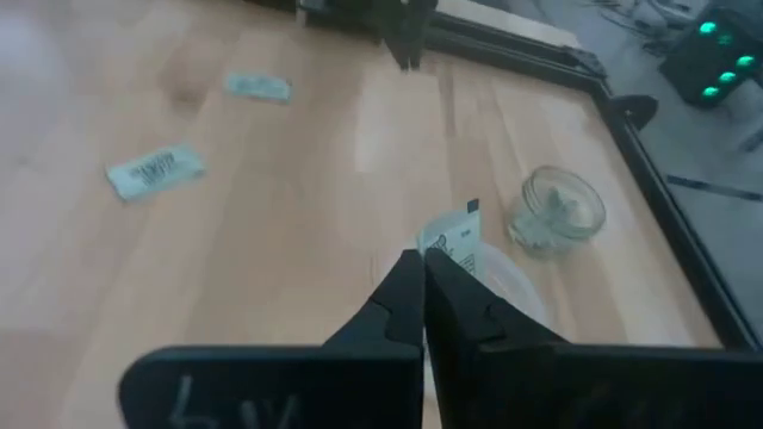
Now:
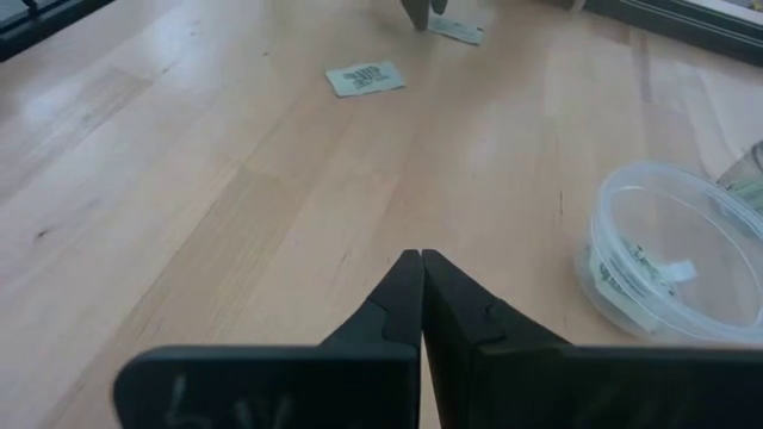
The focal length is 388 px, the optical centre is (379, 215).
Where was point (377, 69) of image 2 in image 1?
[170, 156]
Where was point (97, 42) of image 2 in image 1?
out of view
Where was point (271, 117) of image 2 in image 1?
[34, 248]
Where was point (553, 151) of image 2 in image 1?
[364, 213]
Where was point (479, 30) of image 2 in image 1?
[287, 84]
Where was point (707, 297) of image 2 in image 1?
hidden
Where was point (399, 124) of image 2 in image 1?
[199, 220]
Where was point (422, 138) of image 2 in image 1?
[226, 232]
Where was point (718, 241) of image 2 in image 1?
[497, 289]
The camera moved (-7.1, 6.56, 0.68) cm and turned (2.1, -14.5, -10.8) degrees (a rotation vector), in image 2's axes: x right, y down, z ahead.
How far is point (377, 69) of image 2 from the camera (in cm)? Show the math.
Same point in image 1: (170, 156)
Lens distortion: small
Without the rotation = (170, 156) rotated by (-2.1, 14.5, 10.8) degrees = (296, 149)
Shift in x = 296 - 377 = -81 px
Pixels from centre = 296 - 379 = -83 px
Depth = (focal length · move right - pixels from centre · move ahead) / shift = (388 · (-7.1) - (-83) · 0.68) / (-81) = (-2754.8 - (-56.44)) / (-81) = -2698.36 / (-81) = 33.3 cm
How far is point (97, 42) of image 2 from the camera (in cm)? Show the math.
Same point in image 1: out of view, so can't triangulate
Depth ≈ 29.2 cm
